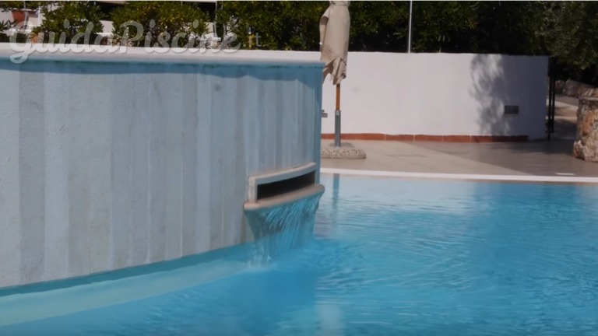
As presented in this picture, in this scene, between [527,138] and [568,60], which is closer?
[568,60]

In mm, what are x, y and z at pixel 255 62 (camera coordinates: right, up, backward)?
(-339, 814, -7395)

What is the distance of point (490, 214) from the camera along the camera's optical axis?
1073cm

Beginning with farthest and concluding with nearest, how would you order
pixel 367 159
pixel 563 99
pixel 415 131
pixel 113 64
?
1. pixel 563 99
2. pixel 415 131
3. pixel 367 159
4. pixel 113 64

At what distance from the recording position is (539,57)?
19969 millimetres

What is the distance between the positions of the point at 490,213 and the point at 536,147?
8.22m

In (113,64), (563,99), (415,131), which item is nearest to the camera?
(113,64)

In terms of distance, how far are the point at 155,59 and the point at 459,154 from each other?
1116 centimetres

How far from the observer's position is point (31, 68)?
226 inches

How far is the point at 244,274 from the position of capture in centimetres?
760

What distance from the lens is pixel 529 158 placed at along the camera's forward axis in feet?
53.7

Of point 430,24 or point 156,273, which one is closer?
point 156,273

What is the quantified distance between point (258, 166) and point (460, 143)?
12300 mm

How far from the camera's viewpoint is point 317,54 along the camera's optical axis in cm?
1955

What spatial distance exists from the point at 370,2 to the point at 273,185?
45.4 ft

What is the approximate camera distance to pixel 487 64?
19.6 meters

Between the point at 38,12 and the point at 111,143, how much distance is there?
671 inches

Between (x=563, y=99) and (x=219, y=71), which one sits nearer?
(x=219, y=71)

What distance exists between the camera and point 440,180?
1318 centimetres

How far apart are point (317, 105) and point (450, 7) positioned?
1313cm

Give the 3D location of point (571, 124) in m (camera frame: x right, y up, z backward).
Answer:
(6.71, 1.08, -23.56)

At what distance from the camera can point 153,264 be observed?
666cm

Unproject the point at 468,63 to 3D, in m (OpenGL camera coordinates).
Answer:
(3.45, 2.13, -19.53)
